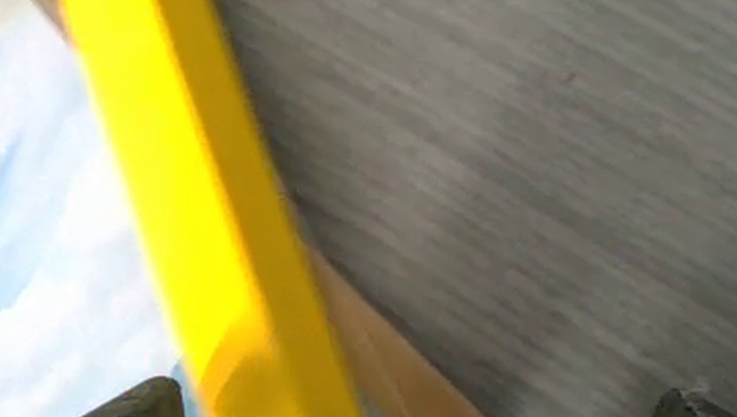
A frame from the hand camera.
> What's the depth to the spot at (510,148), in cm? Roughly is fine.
16
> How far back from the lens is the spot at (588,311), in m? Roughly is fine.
0.15
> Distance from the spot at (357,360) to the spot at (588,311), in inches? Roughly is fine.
2
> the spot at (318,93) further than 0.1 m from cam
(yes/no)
Yes
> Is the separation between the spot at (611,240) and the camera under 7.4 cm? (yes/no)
No
